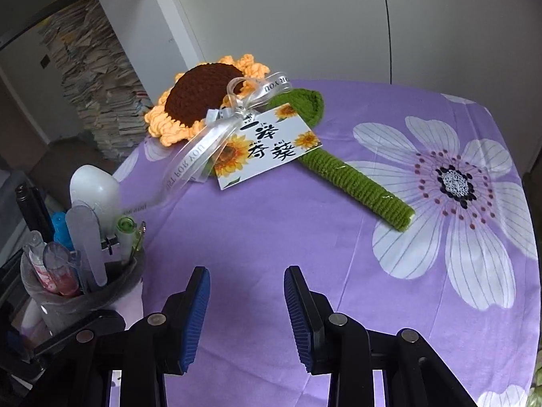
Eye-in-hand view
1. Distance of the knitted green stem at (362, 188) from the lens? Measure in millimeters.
193
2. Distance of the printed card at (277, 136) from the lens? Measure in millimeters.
250
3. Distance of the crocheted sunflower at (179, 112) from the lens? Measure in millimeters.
319
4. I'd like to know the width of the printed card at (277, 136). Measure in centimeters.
10.4
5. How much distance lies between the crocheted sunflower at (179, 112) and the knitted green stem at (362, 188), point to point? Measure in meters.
0.258
